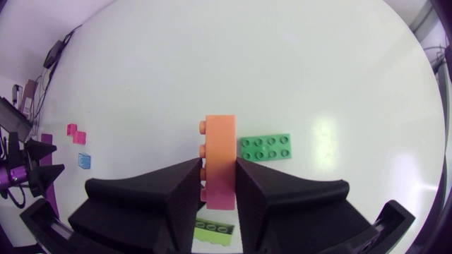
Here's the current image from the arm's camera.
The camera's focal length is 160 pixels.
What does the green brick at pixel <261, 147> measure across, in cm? 3 cm
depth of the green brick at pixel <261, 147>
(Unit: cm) 19 cm
